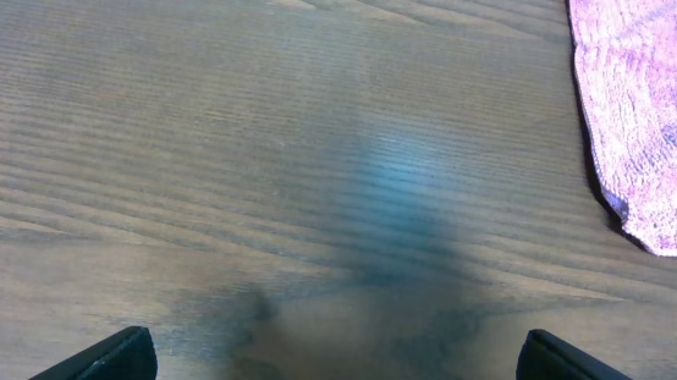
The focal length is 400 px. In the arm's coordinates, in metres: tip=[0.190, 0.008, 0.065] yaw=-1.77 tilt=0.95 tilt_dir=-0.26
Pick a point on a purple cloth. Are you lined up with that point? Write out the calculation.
Purple cloth: at (645, 29)
Going straight down, the gripper lands at: (313, 377)
Offset right in the image ~ 0.235 m
Offset up in the image ~ 0.238 m
Image right, in the arm's axes = (cos(yaw), sin(yaw)) = (cos(-1.77), sin(-1.77)) = (-0.198, -0.980)
Image up, in the arm's axes = (-sin(yaw), cos(yaw)) = (0.980, -0.198)
Move = offset right * image right + offset up * image up = 0.235 * (-0.198, -0.980) + 0.238 * (0.980, -0.198) = (0.187, -0.277) m
Goal = tip + move = (0.190, 0.008) + (0.187, -0.277) = (0.377, -0.269) m
Length of the move = sqrt(0.187**2 + (-0.277)**2) = 0.334 m
Lined up (within 0.02 m)? 0.334 >= 0.02, so no
